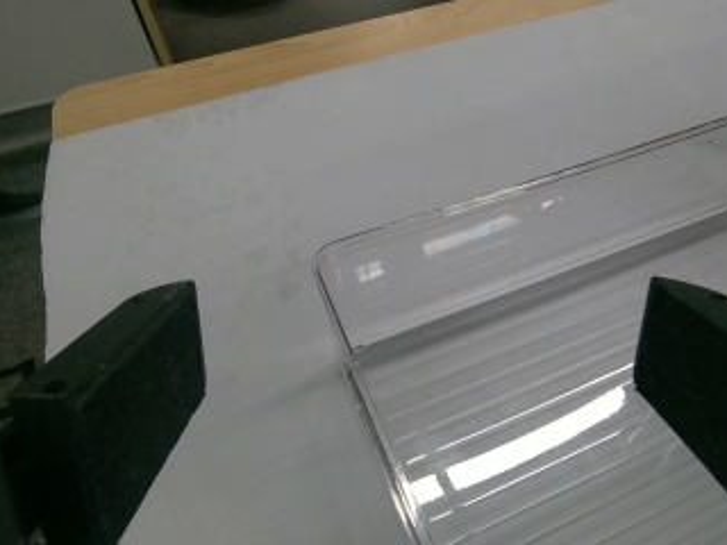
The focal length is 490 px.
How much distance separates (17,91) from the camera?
1254mm

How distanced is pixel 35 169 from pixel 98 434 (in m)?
1.424

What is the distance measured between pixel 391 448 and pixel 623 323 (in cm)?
12.8

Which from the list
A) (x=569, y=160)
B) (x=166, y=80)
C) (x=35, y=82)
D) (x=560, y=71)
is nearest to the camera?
(x=569, y=160)

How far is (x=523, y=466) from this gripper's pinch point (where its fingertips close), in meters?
0.126

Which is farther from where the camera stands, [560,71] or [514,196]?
[560,71]

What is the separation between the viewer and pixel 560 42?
39.0cm

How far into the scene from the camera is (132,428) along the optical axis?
7.1 cm

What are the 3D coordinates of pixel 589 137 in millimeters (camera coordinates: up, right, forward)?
(89, 148, 320)

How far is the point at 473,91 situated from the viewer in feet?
1.162

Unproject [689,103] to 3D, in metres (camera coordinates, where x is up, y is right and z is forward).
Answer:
(0.118, 0.227, 0.338)

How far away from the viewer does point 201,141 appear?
334 mm

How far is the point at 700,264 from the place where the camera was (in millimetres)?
256

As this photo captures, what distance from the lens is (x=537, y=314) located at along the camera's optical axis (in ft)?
0.795

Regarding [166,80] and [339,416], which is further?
[166,80]

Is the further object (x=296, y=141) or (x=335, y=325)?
(x=296, y=141)

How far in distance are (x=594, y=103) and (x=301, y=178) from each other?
0.211 m

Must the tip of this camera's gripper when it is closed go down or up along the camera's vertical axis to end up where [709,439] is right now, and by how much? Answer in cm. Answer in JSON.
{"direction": "down", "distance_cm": 2.0}

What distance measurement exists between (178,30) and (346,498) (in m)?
1.788

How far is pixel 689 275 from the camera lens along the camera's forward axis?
0.828 feet

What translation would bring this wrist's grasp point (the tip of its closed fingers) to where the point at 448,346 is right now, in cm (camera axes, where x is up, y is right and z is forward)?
(-2.8, 3.0, 12.1)

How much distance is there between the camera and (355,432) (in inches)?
8.38

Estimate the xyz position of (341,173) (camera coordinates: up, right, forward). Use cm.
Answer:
(6.2, -1.4, 31.0)

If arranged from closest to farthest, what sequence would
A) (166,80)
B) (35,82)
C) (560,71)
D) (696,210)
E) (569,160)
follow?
1. (696,210)
2. (569,160)
3. (560,71)
4. (166,80)
5. (35,82)

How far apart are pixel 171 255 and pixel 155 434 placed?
21.6 centimetres

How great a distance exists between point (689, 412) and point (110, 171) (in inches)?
13.21

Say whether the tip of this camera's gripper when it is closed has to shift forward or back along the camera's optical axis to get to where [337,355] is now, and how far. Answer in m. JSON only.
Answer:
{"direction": "forward", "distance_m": 0.121}
